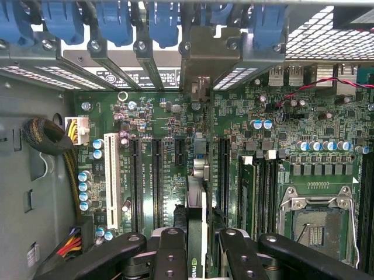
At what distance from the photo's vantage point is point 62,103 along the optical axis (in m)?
0.199

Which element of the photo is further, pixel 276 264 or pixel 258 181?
pixel 258 181

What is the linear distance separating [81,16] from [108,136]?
0.119m

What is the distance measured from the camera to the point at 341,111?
219 millimetres

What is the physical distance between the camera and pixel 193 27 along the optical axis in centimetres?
9.8

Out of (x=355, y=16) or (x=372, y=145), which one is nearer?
(x=355, y=16)

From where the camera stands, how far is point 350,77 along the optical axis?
187mm

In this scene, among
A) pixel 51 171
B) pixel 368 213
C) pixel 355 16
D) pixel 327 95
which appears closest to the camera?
pixel 355 16

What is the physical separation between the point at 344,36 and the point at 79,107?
20.6cm

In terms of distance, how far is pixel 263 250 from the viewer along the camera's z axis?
96 mm

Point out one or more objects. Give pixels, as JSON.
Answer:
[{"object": "gpu", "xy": [198, 175]}]

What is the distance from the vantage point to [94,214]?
0.704 feet

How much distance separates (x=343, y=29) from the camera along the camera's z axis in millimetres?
90

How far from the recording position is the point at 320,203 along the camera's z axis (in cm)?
22.5

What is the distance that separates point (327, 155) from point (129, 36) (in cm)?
21.3

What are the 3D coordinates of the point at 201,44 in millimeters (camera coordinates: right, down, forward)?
(7, -43, 101)

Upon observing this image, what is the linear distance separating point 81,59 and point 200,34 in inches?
2.36

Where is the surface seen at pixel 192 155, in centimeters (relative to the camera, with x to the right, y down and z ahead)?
(0.6, 1.1, 21.5)
